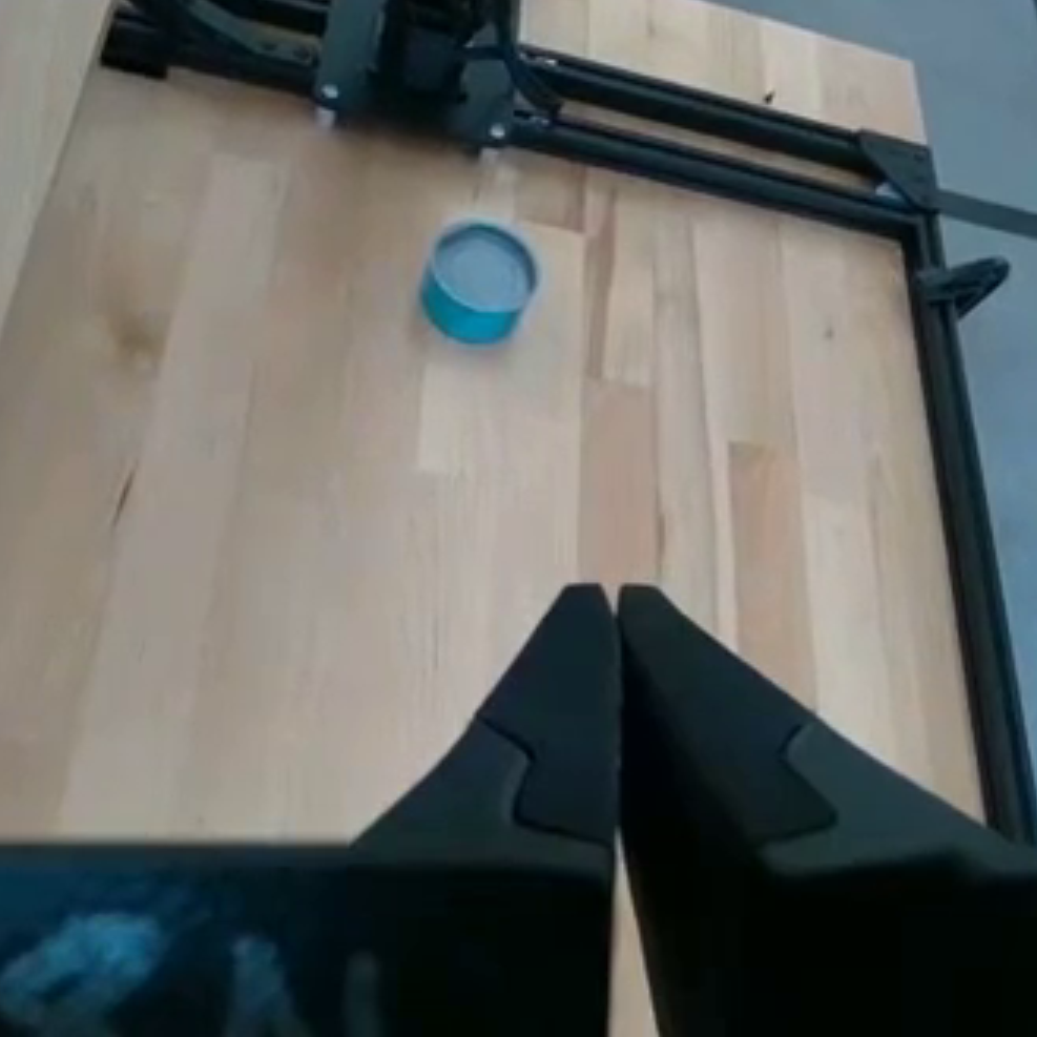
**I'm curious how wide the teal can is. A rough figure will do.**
~62 millimetres

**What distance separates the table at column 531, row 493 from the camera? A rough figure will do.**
~570 millimetres

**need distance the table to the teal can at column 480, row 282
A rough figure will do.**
~126 millimetres

